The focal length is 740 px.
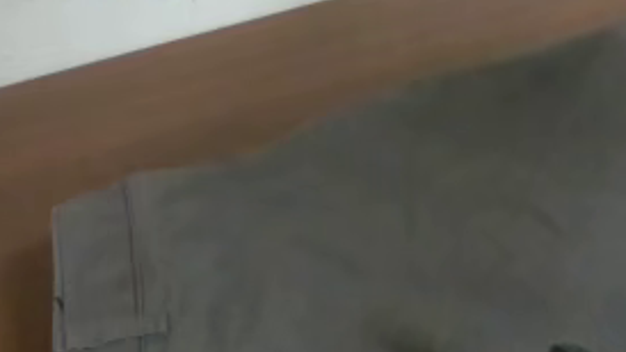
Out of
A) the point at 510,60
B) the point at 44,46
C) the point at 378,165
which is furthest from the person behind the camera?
the point at 44,46

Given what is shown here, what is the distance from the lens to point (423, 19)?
601mm

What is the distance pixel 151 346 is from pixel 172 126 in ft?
0.781

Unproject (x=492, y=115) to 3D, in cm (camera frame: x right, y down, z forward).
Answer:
(9.3, -3.3, 41.2)

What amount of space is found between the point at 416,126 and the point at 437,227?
7.9 cm

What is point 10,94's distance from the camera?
0.574 m

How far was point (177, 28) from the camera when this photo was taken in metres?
0.622

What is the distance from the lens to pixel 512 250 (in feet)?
1.084

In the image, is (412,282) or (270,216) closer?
(412,282)

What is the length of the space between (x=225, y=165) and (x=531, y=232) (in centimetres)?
15.1

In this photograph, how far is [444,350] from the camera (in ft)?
0.934

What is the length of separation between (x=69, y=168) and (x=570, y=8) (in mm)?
389

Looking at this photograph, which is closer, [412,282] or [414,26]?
[412,282]

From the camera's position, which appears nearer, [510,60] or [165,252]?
[165,252]

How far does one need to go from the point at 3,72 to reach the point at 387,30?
0.315 metres

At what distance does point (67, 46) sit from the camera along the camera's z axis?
1.947ft

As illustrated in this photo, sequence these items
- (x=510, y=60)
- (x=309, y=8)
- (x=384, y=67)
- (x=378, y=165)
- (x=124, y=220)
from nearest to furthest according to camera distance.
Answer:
(x=124, y=220) → (x=378, y=165) → (x=510, y=60) → (x=384, y=67) → (x=309, y=8)

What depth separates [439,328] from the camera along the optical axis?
296mm

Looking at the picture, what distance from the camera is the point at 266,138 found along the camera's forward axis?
1.564ft

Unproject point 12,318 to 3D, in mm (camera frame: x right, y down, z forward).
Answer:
(-151, 73, 360)

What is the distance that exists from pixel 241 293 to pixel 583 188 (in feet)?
0.534

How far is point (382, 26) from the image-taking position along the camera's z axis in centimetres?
60.2

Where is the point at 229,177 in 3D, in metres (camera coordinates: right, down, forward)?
(-0.044, 0.000, 0.384)
